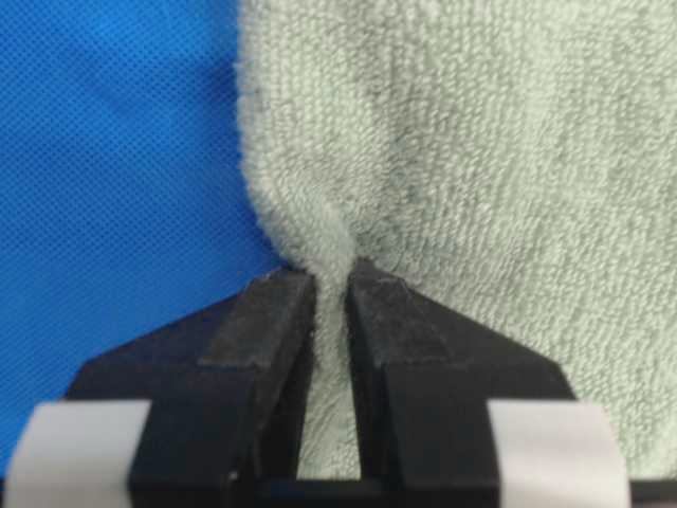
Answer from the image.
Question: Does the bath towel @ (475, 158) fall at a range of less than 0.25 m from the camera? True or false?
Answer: true

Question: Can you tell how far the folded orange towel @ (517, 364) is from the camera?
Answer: not visible

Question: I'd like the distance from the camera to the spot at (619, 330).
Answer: 0.11 m

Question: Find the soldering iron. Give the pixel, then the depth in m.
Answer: not in this picture

